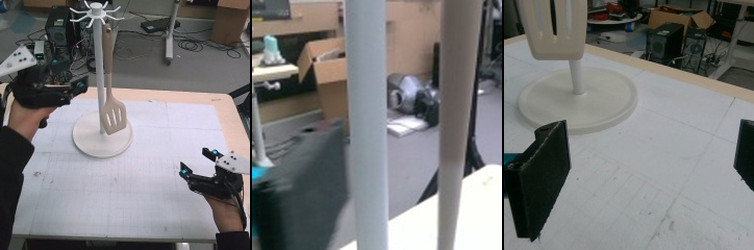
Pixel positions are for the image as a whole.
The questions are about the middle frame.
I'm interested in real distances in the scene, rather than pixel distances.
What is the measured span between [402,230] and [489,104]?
101.48 inches

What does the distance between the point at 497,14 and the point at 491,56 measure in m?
0.450

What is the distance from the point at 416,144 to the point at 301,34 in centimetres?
117.4

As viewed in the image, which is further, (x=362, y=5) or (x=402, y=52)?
(x=402, y=52)

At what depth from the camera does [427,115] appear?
2.529m

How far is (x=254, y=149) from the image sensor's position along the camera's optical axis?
2078 mm

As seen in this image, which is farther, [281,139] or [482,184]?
[281,139]

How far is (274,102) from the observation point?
8.835 feet

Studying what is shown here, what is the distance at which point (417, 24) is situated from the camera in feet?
10.598

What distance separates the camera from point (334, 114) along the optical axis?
2351 mm

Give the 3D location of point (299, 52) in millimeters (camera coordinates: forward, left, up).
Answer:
(2752, 545, 526)

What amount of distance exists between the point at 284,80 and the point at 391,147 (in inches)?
37.90

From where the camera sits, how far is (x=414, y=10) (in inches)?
125.28

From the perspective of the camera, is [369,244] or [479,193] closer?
[369,244]

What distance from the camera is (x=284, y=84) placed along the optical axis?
2709mm

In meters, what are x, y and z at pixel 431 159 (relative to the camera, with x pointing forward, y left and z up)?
(2.106, -0.321, -0.200)

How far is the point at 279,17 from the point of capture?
1.849 meters
